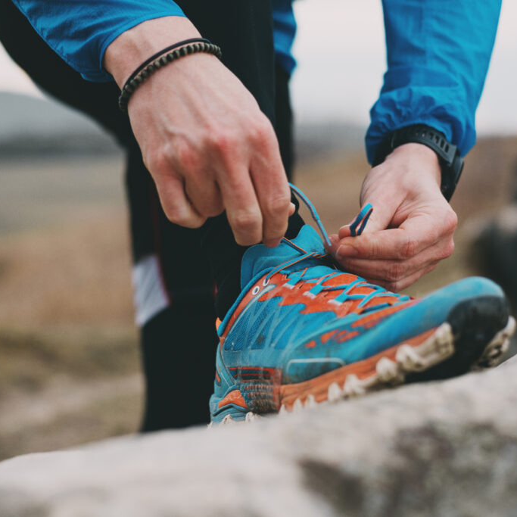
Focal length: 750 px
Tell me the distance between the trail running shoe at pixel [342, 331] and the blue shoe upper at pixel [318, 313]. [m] 0.042 m
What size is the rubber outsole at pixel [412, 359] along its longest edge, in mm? 239 mm
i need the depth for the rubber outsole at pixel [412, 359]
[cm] 55.0 cm
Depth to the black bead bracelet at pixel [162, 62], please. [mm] 610 mm
